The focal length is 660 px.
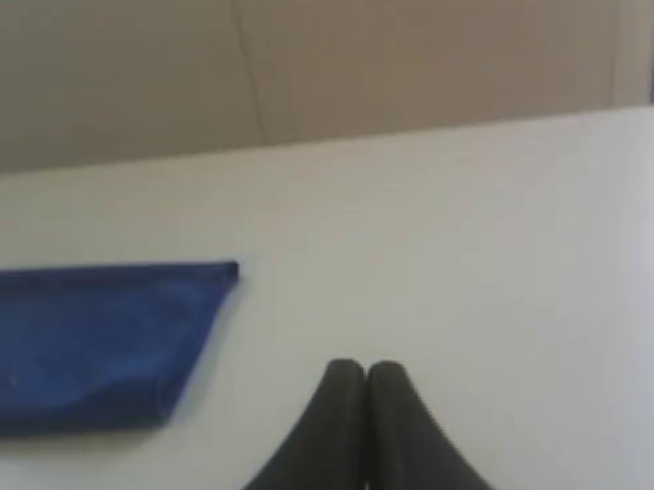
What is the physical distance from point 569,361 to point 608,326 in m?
0.041

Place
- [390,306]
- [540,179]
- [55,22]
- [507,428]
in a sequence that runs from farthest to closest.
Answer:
[55,22] > [540,179] > [390,306] > [507,428]

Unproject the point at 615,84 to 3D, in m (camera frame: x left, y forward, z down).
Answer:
(-0.356, 0.803, -0.198)

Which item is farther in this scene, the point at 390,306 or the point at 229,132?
the point at 229,132

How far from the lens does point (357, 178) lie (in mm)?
640

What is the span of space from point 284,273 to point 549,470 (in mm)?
254

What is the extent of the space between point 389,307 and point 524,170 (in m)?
0.231

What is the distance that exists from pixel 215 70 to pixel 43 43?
0.194m

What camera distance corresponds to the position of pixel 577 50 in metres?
0.784

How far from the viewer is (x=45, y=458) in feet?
1.239

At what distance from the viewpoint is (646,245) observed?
46.0cm

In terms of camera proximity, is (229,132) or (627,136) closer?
(627,136)

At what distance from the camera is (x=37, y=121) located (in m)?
0.832

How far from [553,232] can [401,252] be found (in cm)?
11.6

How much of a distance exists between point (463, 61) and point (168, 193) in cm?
38.1

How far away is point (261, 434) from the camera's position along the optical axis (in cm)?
36.4

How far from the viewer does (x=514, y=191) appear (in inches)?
22.13

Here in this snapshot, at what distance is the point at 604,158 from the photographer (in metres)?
0.590

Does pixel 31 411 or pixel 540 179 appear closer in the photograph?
pixel 31 411

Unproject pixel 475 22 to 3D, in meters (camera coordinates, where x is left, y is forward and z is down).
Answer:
(-0.174, 0.767, -0.261)

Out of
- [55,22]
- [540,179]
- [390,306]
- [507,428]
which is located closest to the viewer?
[507,428]

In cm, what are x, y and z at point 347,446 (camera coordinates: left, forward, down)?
(-0.3, 8.8, 2.6)

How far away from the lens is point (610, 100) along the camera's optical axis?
81.3 centimetres
